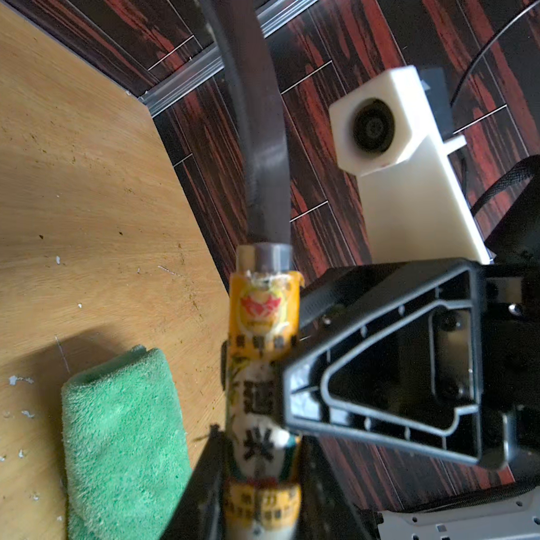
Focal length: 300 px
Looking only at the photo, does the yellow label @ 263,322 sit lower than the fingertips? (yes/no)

No

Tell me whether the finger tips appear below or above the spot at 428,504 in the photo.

Above

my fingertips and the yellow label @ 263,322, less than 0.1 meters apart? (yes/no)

Yes

